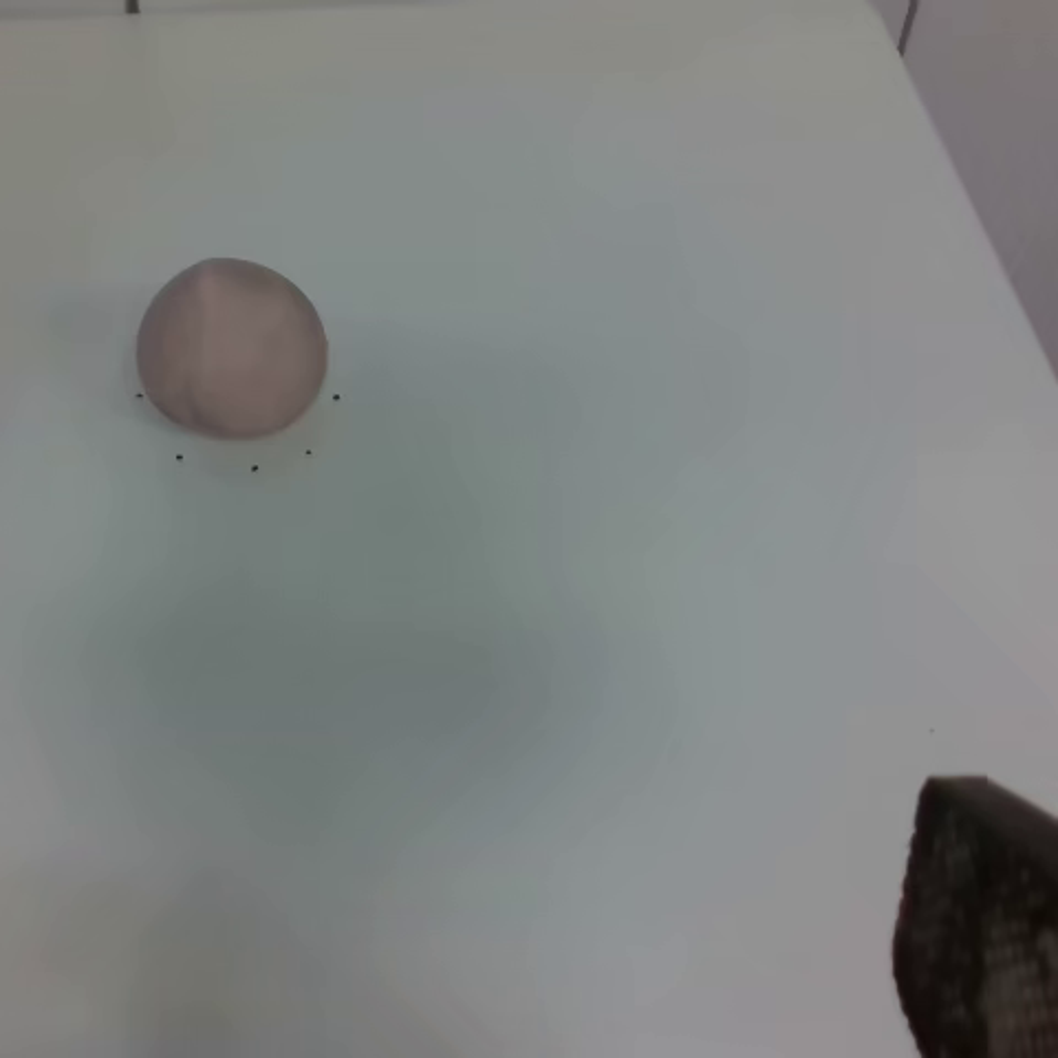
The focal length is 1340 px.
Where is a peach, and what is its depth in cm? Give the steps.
Position in the image: (232, 344)
Edges: (137, 349), (327, 349)
Span in the image = 327 - 137 = 190 px
True span ≈ 6.6 cm
Distance from the camera = focal length * true span / span in the image = 1340 * 6.6 / 190 = 46.5 cm
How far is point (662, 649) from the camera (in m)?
0.415
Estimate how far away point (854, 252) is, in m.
0.541
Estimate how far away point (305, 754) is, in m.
0.391
